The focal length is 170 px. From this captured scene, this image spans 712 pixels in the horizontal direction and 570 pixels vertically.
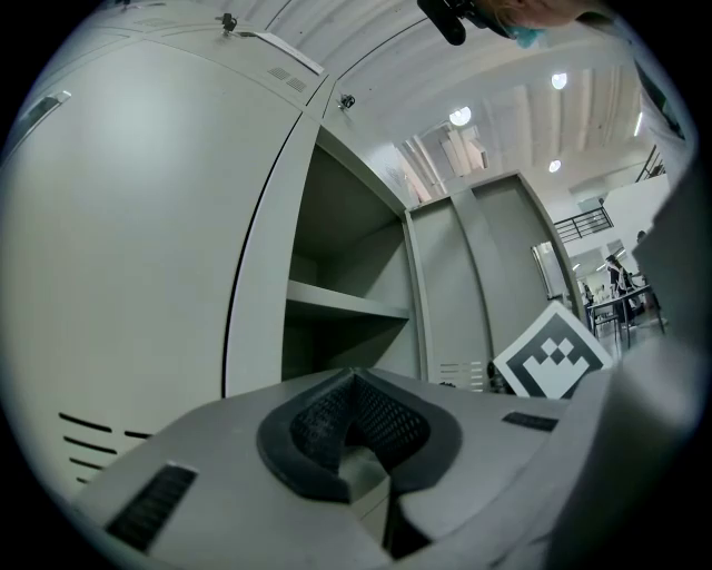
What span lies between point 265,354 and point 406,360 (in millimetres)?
308

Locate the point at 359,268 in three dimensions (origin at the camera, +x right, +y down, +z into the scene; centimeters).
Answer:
(1.0, -3.6, 47.0)

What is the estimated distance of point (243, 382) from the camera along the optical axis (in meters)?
0.068

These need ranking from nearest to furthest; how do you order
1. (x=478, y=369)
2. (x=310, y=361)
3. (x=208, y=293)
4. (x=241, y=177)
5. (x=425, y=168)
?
(x=208, y=293)
(x=241, y=177)
(x=478, y=369)
(x=310, y=361)
(x=425, y=168)

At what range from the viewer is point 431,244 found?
30.6 centimetres

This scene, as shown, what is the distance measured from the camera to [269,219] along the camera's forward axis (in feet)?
0.335

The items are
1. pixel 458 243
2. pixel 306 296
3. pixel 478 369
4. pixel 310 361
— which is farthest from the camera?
pixel 310 361

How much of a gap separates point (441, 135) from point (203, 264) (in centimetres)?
501.6

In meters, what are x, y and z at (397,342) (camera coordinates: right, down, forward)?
(0.089, 0.131, 0.344)

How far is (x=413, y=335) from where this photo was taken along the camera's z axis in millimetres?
323

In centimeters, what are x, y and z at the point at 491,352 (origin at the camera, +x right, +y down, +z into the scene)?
(20.0, 10.5, 19.9)

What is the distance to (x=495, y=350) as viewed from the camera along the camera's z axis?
0.193 m

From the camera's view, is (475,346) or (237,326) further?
(475,346)

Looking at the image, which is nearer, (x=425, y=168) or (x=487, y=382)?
(x=487, y=382)

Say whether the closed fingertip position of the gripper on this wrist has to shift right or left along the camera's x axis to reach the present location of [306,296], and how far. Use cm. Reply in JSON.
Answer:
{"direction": "left", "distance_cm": 6.0}

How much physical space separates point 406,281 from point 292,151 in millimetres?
309

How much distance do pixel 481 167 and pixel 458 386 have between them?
582.8 centimetres

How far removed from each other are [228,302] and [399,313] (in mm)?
287

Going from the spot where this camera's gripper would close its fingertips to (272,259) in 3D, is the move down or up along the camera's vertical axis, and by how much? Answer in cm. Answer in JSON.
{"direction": "up", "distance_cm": 6.7}

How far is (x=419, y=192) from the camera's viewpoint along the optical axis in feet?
13.280

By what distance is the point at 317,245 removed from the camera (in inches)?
19.77

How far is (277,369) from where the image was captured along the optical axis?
3.30 inches

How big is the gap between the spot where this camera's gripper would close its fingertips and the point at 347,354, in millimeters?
353

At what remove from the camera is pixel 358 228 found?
1.392 ft

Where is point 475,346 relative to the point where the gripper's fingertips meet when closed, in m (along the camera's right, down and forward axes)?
(0.175, 0.047, 0.107)

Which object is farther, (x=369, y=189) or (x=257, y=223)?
(x=369, y=189)

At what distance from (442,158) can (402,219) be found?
494.5cm
